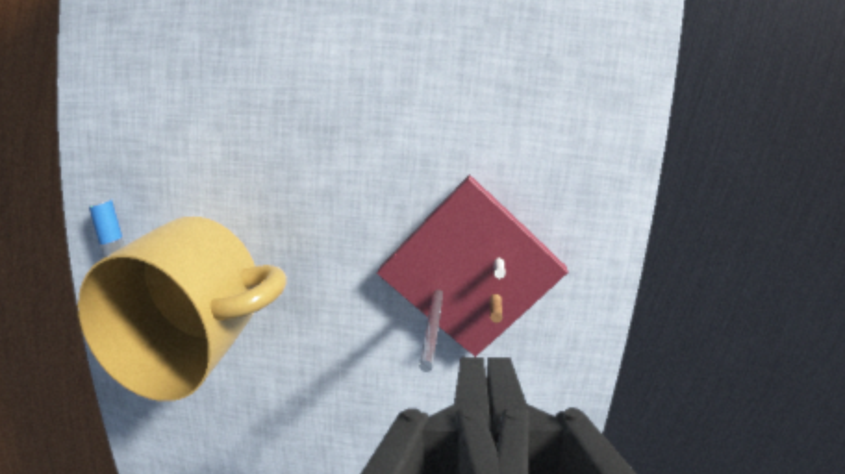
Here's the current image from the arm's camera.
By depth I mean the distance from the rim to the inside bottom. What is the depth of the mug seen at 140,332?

approx. 6.0cm

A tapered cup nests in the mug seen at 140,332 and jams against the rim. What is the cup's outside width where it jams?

approx. 7.1cm

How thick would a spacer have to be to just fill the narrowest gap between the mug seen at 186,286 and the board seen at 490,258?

approx. 4.3cm

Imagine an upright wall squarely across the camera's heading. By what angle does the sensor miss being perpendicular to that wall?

approx. 19°

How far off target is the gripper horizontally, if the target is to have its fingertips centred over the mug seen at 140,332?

approx. 15.2cm

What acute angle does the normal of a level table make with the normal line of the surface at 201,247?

approx. 89°

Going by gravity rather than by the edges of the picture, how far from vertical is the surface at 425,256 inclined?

approx. 90°

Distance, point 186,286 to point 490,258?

approx. 13.8cm

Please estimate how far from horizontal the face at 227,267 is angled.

approx. 89°

